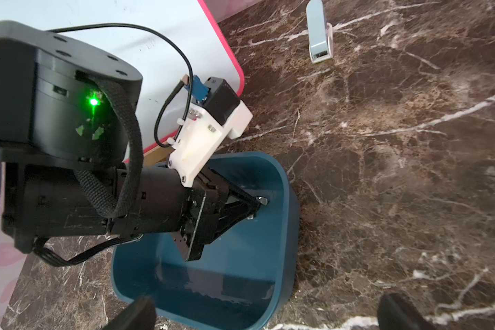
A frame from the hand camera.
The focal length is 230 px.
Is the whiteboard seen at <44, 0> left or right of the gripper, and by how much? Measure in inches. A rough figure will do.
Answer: 10 to the left
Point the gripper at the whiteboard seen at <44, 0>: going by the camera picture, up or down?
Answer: up
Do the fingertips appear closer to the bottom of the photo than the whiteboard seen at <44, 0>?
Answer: yes
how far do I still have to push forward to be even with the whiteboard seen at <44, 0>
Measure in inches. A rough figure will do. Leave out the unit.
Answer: 10
